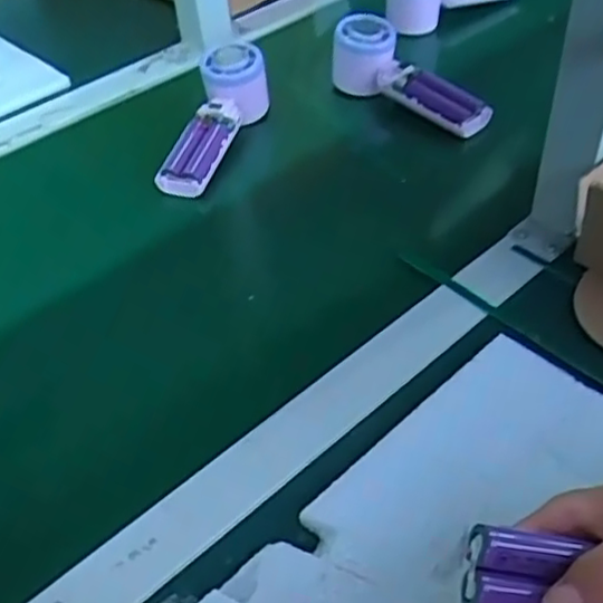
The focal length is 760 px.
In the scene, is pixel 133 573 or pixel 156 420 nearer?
pixel 133 573

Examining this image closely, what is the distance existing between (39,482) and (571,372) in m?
0.466

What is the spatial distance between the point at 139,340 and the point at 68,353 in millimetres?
63

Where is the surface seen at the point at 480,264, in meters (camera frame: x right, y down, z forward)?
(0.128, -0.027, 0.542)

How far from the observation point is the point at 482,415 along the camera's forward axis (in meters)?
0.433

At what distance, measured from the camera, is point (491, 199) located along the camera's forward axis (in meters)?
1.304

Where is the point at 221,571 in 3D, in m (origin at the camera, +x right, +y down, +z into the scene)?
(-0.041, 0.140, 0.387)

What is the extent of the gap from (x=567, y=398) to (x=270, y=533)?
189 mm

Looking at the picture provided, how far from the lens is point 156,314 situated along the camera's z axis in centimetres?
58.2

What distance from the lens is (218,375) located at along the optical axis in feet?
1.996

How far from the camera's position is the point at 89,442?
655mm

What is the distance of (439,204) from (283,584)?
0.999m

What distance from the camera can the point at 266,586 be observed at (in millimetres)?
365

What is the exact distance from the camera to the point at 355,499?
397mm

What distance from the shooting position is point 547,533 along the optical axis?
0.330m

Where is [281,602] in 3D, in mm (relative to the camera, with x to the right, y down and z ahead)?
(-9, 145, 359)

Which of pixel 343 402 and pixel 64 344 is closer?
pixel 343 402

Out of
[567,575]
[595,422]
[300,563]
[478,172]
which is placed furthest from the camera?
[478,172]

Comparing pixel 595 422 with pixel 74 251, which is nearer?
pixel 595 422

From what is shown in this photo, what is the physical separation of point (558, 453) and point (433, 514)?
0.083m

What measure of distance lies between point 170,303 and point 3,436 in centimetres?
20.7

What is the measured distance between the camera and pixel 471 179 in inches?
47.81

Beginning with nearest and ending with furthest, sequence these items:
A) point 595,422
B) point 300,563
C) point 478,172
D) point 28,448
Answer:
point 300,563, point 595,422, point 28,448, point 478,172
